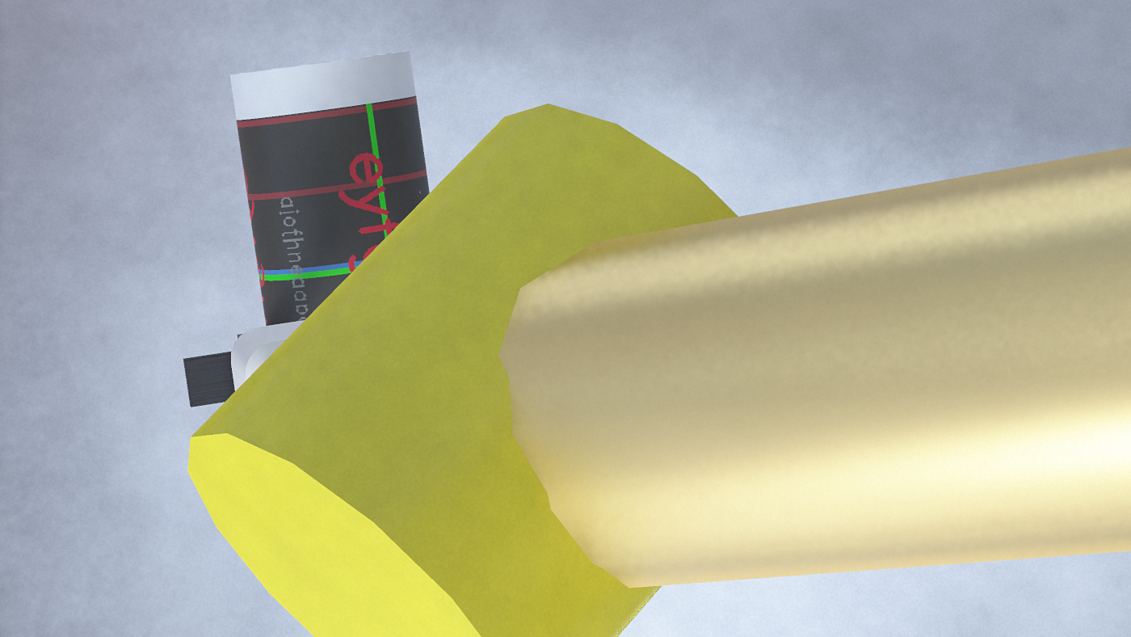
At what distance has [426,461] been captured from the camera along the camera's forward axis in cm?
63.5

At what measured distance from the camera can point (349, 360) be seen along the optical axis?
65.3 centimetres

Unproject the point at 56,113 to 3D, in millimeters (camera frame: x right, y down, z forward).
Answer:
(-226, -91, 1307)

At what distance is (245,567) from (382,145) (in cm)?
28.6

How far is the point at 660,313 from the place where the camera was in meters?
0.62

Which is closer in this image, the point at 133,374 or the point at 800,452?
the point at 800,452

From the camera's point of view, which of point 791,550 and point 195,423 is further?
point 195,423

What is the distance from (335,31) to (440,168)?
90 mm

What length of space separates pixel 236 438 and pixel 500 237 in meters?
0.07

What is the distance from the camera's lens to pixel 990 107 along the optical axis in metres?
1.29

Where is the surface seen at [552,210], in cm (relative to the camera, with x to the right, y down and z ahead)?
(-0.3, -2.4, 66.7)

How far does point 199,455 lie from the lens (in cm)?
67.7

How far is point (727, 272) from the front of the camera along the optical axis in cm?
61.4

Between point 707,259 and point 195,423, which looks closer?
point 707,259

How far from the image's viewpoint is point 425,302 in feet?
2.16

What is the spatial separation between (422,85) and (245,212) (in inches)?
3.92

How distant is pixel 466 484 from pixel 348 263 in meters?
0.33

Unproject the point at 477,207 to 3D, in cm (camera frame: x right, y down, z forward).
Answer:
(-2.0, -2.6, 67.6)

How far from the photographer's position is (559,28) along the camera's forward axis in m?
1.32

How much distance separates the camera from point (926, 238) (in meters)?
0.58

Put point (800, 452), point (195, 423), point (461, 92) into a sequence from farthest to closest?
point (461, 92), point (195, 423), point (800, 452)

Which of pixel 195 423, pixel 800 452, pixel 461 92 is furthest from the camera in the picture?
pixel 461 92

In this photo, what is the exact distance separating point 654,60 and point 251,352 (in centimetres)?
50.9
